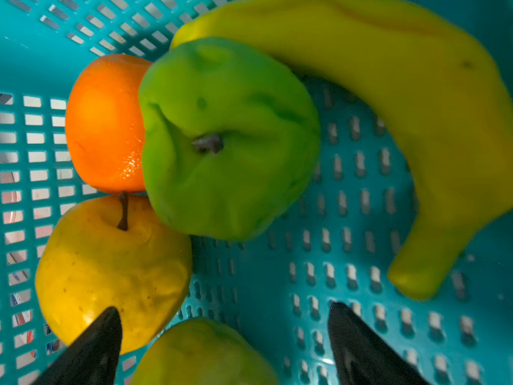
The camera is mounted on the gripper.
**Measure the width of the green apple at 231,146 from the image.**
2 inches

